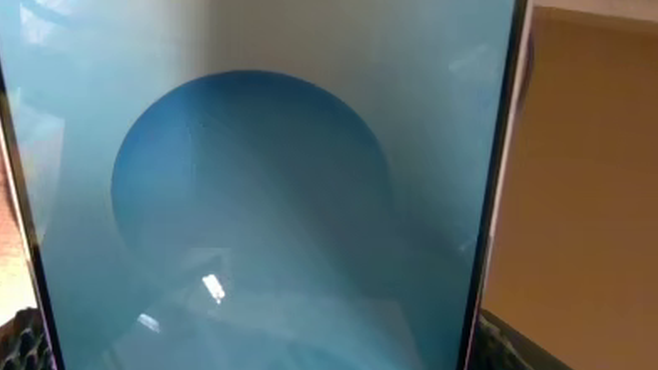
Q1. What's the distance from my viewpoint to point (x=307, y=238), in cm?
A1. That's 8.1 centimeters.

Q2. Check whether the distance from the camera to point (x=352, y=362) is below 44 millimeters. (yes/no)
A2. No

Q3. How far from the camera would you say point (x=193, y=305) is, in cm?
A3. Maybe 8.6 centimeters.

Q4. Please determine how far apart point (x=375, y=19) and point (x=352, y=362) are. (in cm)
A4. Looks like 5.5 centimeters.

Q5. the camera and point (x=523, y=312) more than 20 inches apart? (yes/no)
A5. Yes

